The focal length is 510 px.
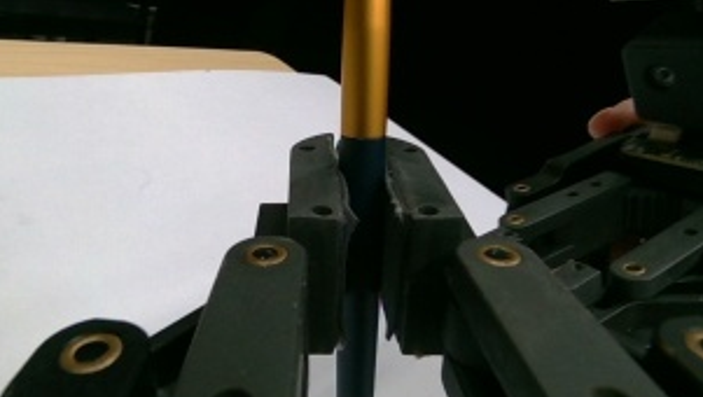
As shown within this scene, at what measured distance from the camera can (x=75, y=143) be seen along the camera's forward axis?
0.308 m

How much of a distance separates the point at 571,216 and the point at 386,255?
3.64 inches

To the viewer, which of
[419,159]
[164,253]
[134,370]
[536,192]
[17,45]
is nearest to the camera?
[134,370]

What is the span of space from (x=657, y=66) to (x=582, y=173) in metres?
0.044

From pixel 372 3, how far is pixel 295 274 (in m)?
0.049

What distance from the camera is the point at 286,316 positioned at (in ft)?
0.202

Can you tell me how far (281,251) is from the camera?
7.4cm

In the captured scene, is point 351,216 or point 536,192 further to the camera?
point 536,192

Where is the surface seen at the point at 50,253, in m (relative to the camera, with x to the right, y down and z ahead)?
(-0.144, 0.026, 0.233)

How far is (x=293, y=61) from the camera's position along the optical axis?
148.4 cm

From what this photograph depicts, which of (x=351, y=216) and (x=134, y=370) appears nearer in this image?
(x=134, y=370)

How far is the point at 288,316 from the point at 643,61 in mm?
142

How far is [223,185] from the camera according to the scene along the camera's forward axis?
1.120ft

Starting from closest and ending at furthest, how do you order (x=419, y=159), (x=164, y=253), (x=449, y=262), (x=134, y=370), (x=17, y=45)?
(x=134, y=370)
(x=449, y=262)
(x=419, y=159)
(x=164, y=253)
(x=17, y=45)

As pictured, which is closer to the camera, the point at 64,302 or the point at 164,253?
the point at 64,302

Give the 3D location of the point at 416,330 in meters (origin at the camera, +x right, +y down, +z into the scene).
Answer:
(0.011, 0.022, 0.087)

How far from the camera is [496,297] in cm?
6.7

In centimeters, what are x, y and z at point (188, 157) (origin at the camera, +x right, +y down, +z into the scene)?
(-11.6, -2.9, 34.9)

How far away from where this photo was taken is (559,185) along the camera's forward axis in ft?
0.590

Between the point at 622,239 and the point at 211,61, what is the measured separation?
1.606 feet

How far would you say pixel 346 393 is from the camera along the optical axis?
109 mm

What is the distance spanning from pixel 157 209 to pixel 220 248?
0.045 m

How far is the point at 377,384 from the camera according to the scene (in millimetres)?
259
